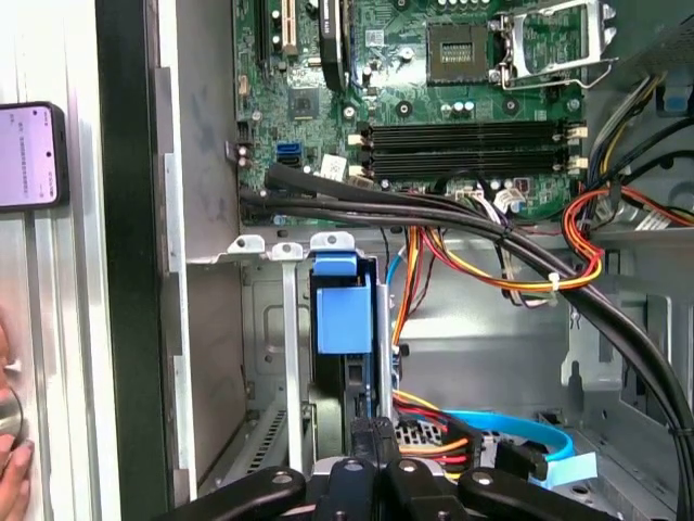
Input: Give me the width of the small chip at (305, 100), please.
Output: Approx. 0.021 m.
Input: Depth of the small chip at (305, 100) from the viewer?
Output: Approx. 0.305 m.
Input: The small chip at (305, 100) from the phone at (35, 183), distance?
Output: Approx. 0.213 m.
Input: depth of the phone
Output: Approx. 0.320 m.
